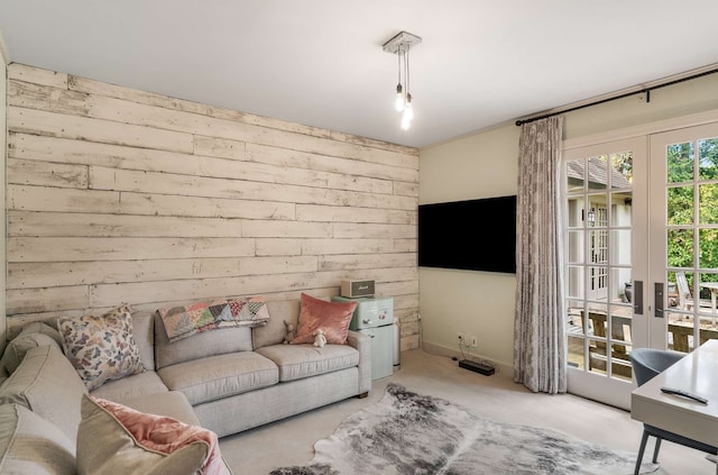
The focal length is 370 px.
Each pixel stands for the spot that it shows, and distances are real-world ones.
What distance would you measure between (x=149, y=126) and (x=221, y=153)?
23.9 inches

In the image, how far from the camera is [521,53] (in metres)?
2.47

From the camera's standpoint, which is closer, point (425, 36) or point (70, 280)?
point (425, 36)

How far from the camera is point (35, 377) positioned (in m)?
1.48

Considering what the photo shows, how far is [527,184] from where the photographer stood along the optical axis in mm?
3682

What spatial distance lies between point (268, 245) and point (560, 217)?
111 inches

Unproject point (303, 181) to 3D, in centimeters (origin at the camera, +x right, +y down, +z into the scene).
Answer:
(-60, -60, 399)

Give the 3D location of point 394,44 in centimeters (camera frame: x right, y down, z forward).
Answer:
(22, -121, 231)

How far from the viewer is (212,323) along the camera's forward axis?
9.96 feet

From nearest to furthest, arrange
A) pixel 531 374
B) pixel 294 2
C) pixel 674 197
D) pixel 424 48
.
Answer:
pixel 294 2, pixel 424 48, pixel 674 197, pixel 531 374

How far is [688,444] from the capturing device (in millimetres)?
1866

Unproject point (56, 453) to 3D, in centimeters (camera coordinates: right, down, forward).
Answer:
(-87, 62, 106)

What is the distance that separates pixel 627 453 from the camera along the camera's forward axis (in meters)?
2.48

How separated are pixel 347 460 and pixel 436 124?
3194mm

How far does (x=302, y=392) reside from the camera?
3.00m

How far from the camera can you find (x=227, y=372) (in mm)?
2668

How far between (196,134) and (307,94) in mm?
1076

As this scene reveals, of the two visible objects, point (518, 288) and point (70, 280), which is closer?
point (70, 280)

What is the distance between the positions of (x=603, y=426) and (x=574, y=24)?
285cm

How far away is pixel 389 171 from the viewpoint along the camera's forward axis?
472cm

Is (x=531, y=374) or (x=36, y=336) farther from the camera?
(x=531, y=374)

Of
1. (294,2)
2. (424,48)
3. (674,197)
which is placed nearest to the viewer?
(294,2)

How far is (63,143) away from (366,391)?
3.17 metres
